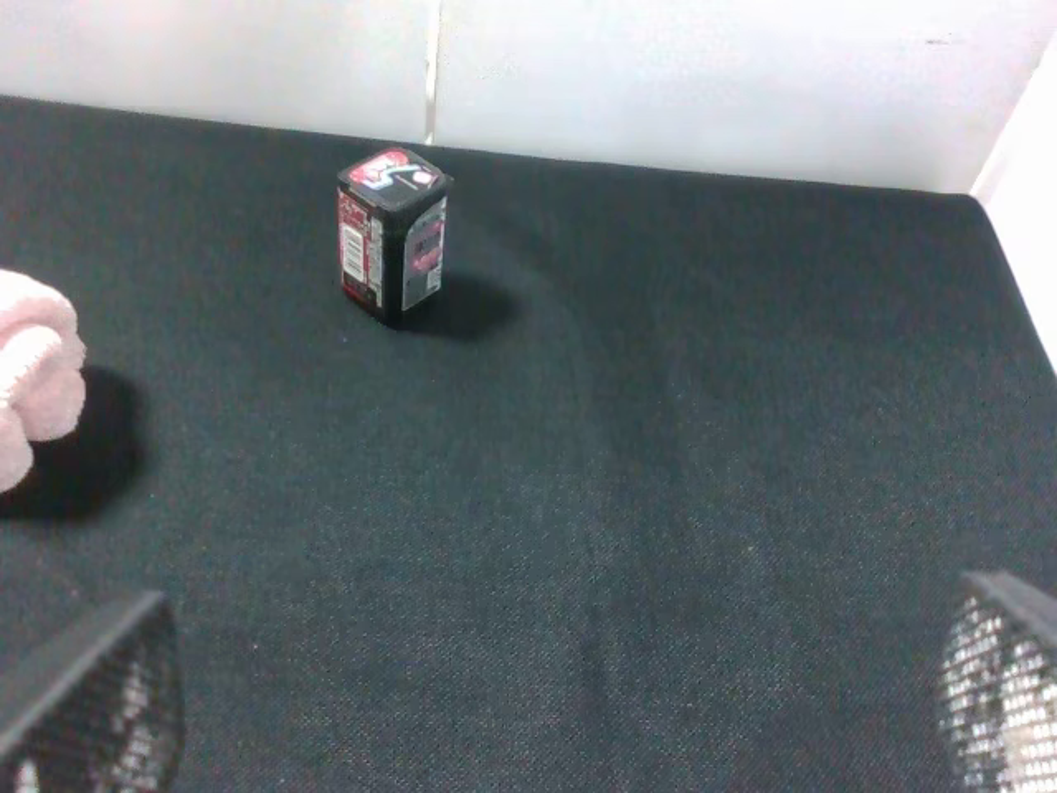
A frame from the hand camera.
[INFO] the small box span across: 5.3 cm
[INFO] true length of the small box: 8.8 cm
